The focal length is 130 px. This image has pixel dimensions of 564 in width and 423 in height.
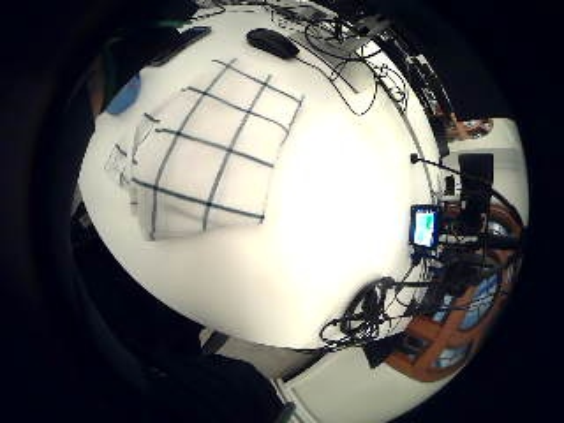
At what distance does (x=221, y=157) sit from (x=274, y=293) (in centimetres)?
17.8

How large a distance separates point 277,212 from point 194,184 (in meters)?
0.096

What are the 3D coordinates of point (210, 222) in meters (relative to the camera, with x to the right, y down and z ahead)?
(-0.071, 0.018, 0.113)

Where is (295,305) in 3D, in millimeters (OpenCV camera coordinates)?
(14, 161, 176)

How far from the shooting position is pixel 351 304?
0.223 metres

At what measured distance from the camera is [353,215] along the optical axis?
8.65 inches

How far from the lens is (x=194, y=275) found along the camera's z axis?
0.119 m

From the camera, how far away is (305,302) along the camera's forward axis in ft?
0.604

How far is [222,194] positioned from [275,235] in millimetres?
80

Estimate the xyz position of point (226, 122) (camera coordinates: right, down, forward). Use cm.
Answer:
(-5.9, -8.0, 11.1)

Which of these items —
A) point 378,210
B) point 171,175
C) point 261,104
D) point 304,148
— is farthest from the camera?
point 378,210

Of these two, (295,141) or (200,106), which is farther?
(295,141)

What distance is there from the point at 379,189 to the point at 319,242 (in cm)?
19.0

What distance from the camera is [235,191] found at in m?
0.121

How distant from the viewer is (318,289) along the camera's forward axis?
194mm

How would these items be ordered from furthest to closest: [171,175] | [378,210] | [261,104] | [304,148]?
[378,210] → [304,148] → [261,104] → [171,175]

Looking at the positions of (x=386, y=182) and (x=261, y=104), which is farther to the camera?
(x=386, y=182)

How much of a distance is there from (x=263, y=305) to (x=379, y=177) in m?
0.329

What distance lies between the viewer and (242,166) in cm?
12.2

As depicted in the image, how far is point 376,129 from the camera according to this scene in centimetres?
25.5

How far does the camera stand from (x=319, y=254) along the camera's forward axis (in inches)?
7.58

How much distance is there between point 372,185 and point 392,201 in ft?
0.315

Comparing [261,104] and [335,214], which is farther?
[335,214]
